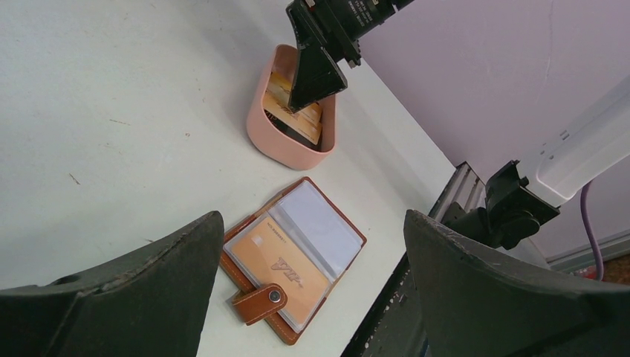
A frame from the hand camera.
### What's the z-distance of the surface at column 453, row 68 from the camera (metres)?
The surface at column 453, row 68 sits about 0.691 metres away.

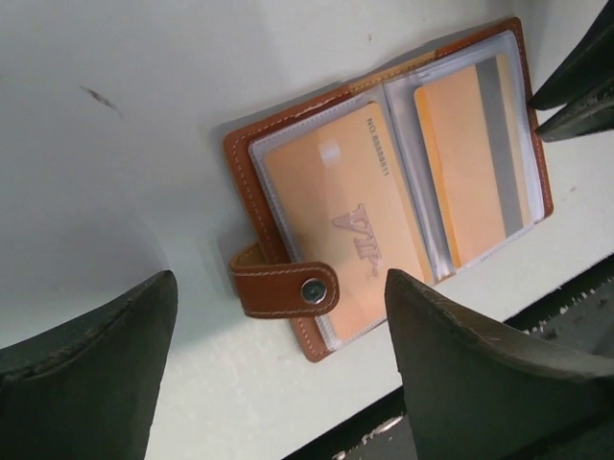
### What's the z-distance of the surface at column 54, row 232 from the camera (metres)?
The surface at column 54, row 232 sits about 0.130 metres away.

